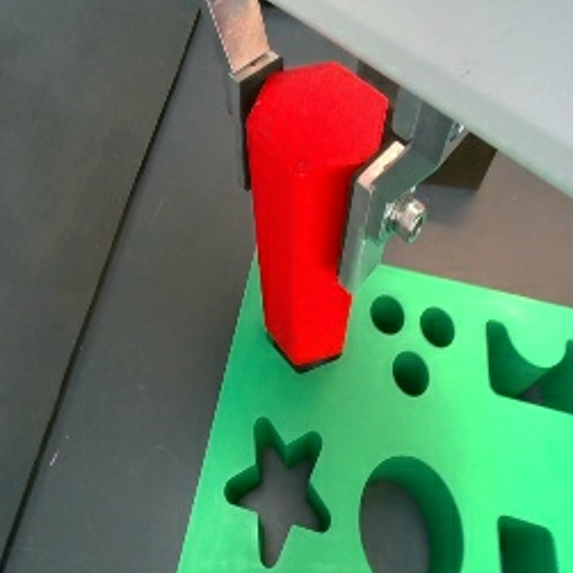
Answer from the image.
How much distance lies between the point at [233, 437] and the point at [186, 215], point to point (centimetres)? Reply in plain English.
The distance from the point at [233, 437] to the point at [186, 215] is 18.4 cm.
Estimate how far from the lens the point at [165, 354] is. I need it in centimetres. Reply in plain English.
The z-distance from the camera to the point at [165, 354] is 27.4 cm.
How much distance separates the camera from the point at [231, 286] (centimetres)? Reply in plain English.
The distance from the camera to the point at [231, 286] is 29.9 cm.
